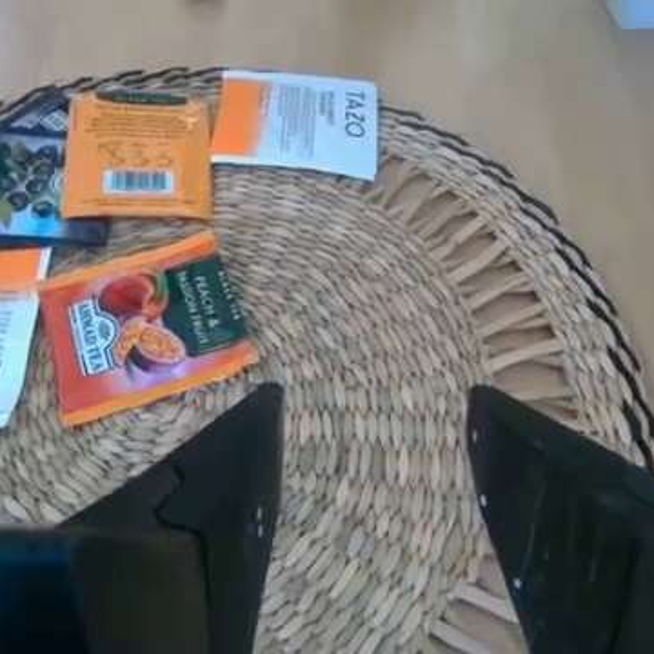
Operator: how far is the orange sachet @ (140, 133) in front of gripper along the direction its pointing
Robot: Roughly 0.199 meters
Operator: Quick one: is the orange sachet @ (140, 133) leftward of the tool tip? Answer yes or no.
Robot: Yes
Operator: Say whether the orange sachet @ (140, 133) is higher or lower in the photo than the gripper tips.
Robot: Higher
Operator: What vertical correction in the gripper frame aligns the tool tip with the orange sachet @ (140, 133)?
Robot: Up by 0.042 meters
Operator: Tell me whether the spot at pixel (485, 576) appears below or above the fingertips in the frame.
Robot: Below
